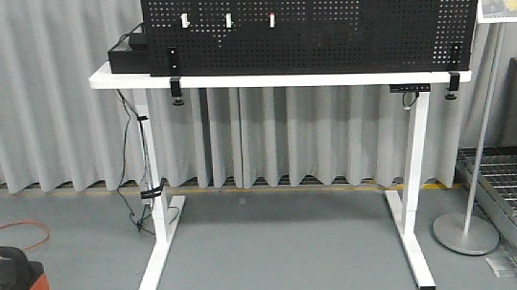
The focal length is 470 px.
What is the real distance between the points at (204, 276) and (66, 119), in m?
1.082
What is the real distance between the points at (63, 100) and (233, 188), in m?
0.900
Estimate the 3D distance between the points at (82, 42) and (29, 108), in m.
0.409
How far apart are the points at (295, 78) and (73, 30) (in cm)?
126.1
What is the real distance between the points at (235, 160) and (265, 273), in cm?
69.7
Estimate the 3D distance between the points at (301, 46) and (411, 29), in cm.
34.0
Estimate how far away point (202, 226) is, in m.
2.187
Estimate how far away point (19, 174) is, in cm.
233.9
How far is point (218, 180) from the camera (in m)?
2.330
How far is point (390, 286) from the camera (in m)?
1.828
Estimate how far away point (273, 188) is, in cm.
244.5
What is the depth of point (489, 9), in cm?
163.3
